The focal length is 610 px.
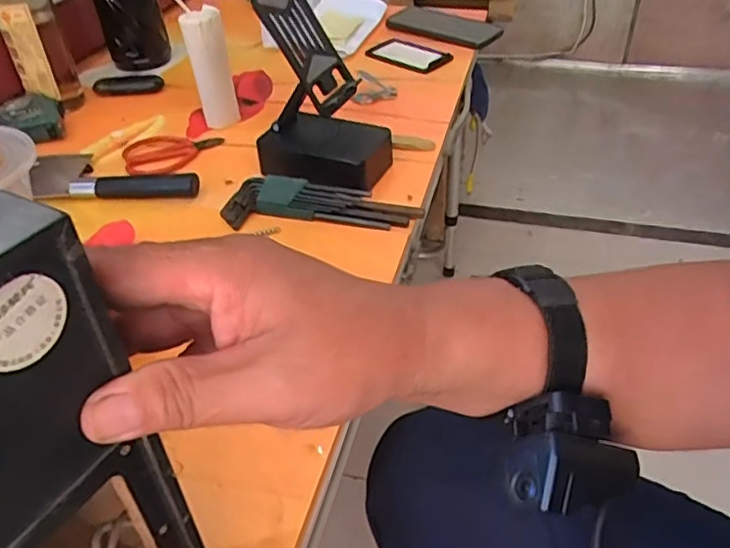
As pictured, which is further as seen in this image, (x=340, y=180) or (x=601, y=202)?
(x=601, y=202)

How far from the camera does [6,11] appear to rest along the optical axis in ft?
2.139

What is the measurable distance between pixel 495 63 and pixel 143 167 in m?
1.465

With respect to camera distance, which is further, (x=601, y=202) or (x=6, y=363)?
(x=601, y=202)

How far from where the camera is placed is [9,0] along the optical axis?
2.150 feet

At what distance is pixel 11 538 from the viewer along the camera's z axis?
187 mm

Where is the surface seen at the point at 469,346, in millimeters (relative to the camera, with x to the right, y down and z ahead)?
(41, 29, 243)

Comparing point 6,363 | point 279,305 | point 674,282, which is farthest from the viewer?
point 674,282

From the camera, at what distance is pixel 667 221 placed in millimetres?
1324

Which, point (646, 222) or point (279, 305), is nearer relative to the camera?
point (279, 305)

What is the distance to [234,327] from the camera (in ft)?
0.720

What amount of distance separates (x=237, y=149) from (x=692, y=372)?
1.664 ft

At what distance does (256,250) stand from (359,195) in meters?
0.338

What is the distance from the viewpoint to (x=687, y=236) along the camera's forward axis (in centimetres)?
128.7

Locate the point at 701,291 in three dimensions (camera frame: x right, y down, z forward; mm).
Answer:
(164, 8, 293)

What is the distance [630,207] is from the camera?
4.412 ft

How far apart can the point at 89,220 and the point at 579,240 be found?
1.049 meters

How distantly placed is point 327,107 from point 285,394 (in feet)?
1.261

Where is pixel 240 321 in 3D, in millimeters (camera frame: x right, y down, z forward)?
(-44, 17, 218)

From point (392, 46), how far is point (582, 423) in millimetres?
680

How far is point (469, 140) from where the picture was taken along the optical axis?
1442mm

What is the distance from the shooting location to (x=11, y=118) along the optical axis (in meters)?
0.672

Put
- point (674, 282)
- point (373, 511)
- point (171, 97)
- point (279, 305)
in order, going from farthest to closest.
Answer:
point (171, 97) > point (373, 511) > point (674, 282) > point (279, 305)
